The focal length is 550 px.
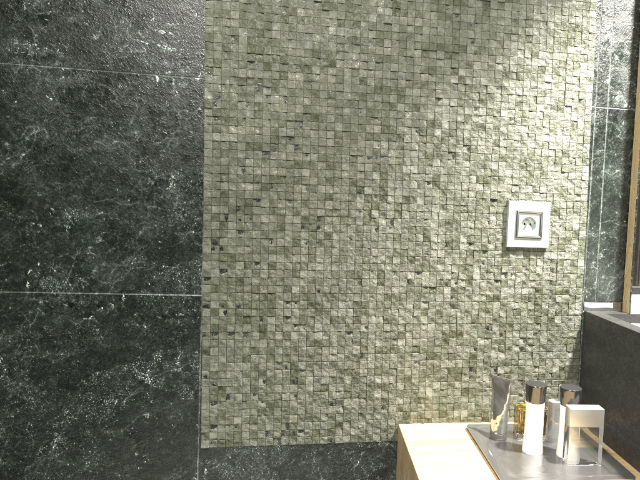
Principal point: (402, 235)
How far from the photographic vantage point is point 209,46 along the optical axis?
137 cm

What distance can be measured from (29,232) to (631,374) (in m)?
1.51

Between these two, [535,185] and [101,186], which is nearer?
[101,186]

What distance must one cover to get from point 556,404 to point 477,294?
8.09 meters

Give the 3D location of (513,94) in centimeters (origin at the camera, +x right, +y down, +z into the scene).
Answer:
(31, -39, 150)

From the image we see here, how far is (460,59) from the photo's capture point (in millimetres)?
1469

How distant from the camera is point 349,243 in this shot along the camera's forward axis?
4.77 ft

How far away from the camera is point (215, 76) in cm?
138

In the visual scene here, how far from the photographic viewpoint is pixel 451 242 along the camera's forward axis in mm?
1495

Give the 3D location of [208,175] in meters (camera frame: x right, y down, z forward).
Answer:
(-0.49, -0.15, 1.39)

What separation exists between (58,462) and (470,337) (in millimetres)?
1106

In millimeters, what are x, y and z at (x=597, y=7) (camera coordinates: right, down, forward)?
(545, -638, 1522)

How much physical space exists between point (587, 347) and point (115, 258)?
4.20 feet

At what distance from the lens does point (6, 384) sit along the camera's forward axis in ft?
4.42

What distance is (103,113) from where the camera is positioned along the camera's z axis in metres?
1.34

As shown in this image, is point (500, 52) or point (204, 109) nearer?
point (204, 109)

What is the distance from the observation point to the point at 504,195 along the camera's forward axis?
1509 mm

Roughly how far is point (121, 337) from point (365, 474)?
74 centimetres

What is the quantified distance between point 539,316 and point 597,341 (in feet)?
0.55

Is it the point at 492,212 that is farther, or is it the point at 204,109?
the point at 492,212

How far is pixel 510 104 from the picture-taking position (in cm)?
150
